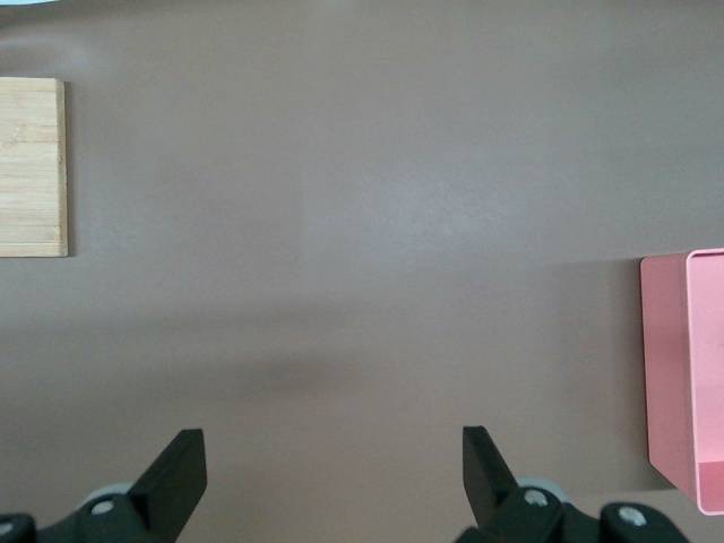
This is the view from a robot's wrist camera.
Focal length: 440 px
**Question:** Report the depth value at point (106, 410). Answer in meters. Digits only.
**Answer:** 0.612

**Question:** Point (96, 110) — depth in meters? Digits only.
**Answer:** 0.599

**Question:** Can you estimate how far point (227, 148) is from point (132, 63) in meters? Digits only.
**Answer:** 0.175

